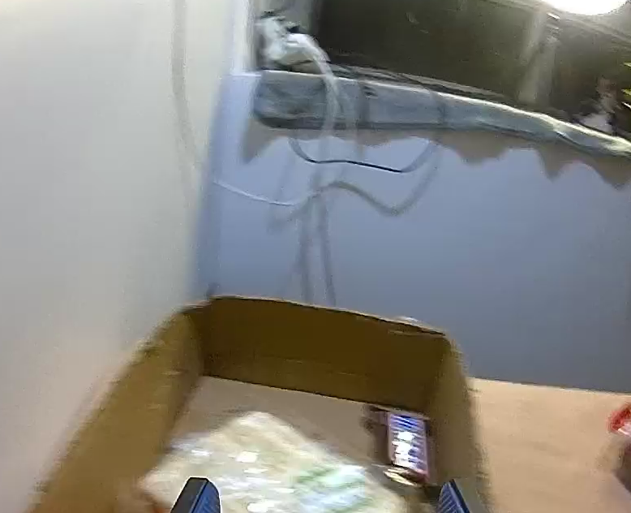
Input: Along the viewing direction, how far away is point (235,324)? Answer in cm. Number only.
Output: 31.5
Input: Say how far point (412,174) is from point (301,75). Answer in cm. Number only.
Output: 20.9
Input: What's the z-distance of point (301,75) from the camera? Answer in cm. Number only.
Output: 65.1
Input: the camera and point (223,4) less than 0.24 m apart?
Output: No.
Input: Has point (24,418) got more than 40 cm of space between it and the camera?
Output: No.
